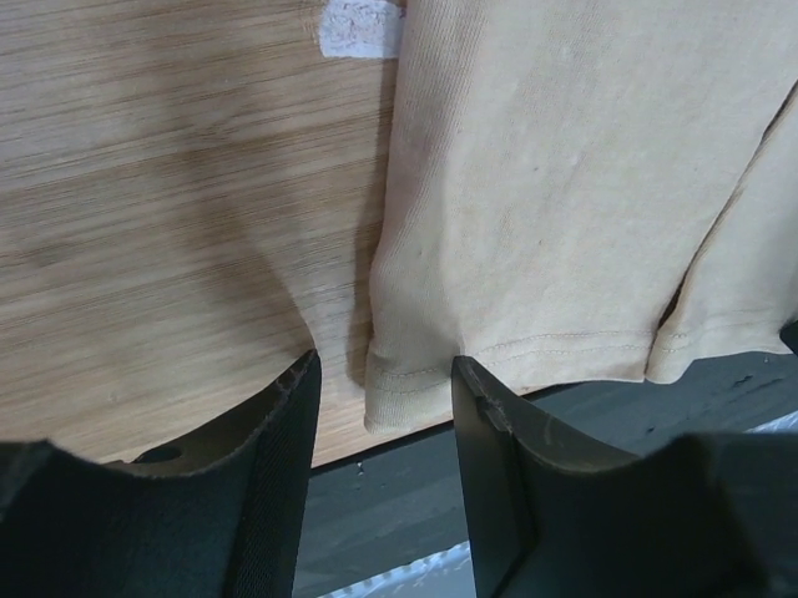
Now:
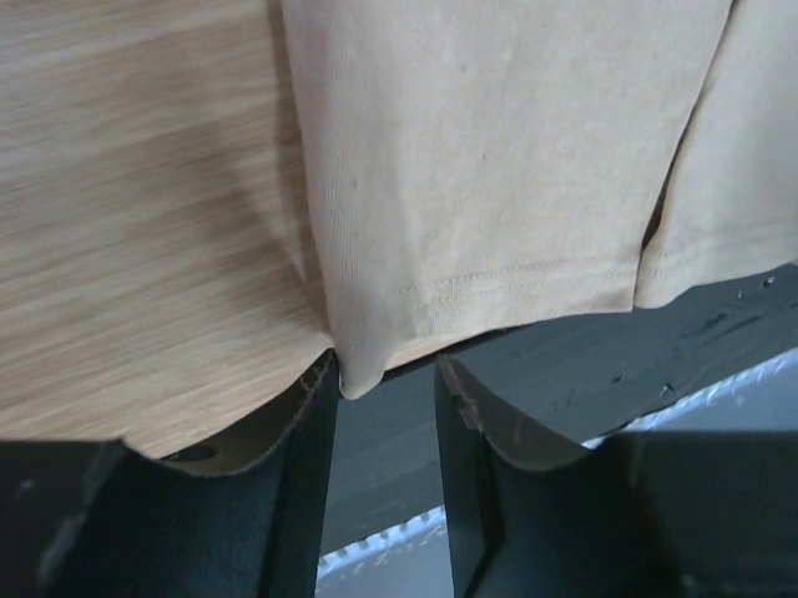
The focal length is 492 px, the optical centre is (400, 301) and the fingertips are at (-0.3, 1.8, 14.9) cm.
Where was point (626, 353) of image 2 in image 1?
[663, 407]
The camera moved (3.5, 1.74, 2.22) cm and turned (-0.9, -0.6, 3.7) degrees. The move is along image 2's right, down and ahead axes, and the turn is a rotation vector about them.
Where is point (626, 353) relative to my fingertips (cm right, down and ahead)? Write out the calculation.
Match in image 1: (663, 407)
Lens distortion: small
Without the rotation = (663, 407) rotated by (0.9, 0.6, -3.7) degrees = (675, 382)
Disparity in x = 675 - 626 = 49 px
Pixels from centre = 675 - 400 = 275 px
Depth = (focal length · move right - pixels from centre · move ahead) / disparity = (492 · 3.5 - 275 · 2.22) / 49 = (1722 - 610.5) / 49 = 1111.5 / 49 = 22.7 cm
Right of the camera = (x - centre x) · depth / focal length = (626 - 400) · 22.7 / 492 = 10.4 cm
Down from the camera = (y - centre y) · depth / focal length = (353 - 301) · 22.7 / 492 = 2.4 cm
Offset = (right, down, depth) - fingertips = (10.4, 2.4, 22.7) - (-0.3, 1.8, 14.9) = (10.7, 0.6, 7.8) cm
Between the fingers? no
